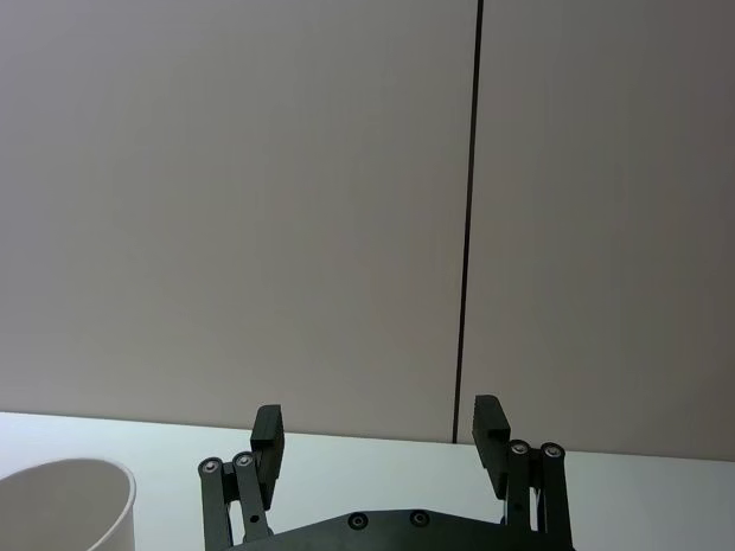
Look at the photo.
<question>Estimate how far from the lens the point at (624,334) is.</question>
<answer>15.7 inches</answer>
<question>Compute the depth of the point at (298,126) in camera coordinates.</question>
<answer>14.9 inches</answer>
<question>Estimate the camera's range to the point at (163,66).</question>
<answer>14.7 inches</answer>
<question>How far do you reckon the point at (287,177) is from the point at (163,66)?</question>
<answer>5.2 inches</answer>
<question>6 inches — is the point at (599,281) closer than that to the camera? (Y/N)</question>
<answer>N</answer>
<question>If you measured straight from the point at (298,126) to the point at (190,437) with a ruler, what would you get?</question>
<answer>12.5 inches</answer>
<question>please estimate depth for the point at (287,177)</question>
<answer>15.4 inches</answer>
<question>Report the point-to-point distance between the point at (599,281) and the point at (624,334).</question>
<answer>2.2 inches</answer>
